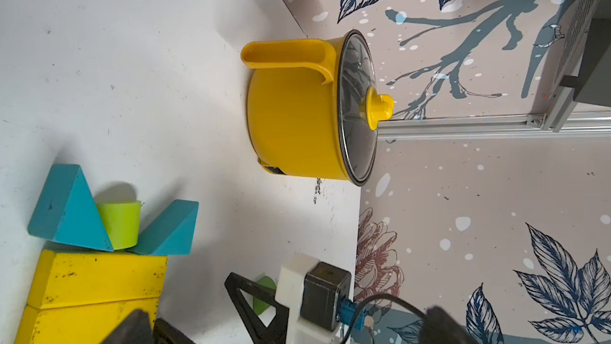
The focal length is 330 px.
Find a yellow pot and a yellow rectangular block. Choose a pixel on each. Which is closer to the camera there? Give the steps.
Yellow pot: pixel (317, 107), depth ≈ 34.0 cm
Yellow rectangular block: pixel (73, 279), depth ≈ 20.4 cm
Compare the depths: 20.4 < 34.0
Closer: yellow rectangular block
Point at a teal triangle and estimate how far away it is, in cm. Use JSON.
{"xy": [164, 238], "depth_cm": 25.3}
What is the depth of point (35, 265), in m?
0.20
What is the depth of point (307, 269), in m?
0.23
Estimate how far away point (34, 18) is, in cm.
20.2
